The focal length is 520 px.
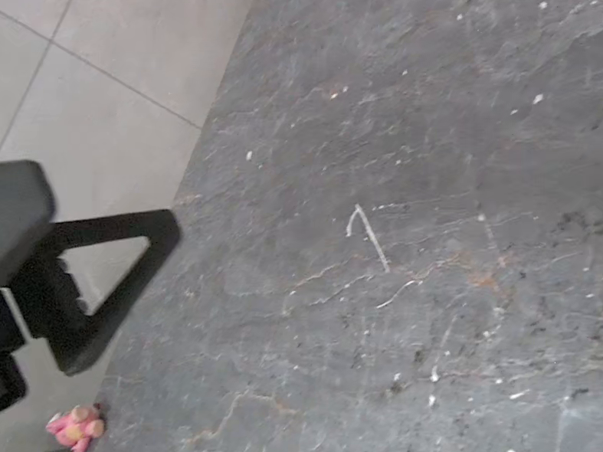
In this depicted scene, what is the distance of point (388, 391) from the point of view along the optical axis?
31.8cm

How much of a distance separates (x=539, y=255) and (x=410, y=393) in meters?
0.109

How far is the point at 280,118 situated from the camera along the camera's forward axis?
542 mm

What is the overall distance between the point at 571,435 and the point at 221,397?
0.982 feet

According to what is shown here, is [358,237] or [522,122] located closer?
[522,122]

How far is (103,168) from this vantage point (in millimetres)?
709

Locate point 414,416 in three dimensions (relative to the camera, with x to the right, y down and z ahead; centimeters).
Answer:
(6.7, 10.4, 29.6)

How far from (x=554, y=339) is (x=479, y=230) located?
0.261ft

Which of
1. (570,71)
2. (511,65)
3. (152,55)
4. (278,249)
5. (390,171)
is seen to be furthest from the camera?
(152,55)

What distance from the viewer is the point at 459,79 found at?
14.18 inches

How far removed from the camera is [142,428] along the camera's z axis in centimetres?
53.5

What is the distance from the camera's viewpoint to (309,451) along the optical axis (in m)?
0.353

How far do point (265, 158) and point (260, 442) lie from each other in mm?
258

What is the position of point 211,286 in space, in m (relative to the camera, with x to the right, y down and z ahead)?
(-0.085, 0.056, 0.534)

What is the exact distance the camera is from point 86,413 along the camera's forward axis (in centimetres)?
60.1

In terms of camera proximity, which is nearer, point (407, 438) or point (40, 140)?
point (407, 438)

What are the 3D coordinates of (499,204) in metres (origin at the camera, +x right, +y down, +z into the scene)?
(0.120, -0.012, 0.298)

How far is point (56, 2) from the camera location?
665 mm

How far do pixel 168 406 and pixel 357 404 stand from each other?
246 mm

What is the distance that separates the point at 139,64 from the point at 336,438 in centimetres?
55.8

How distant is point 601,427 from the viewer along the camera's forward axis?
0.217 meters

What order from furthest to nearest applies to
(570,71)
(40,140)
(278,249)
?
1. (40,140)
2. (278,249)
3. (570,71)
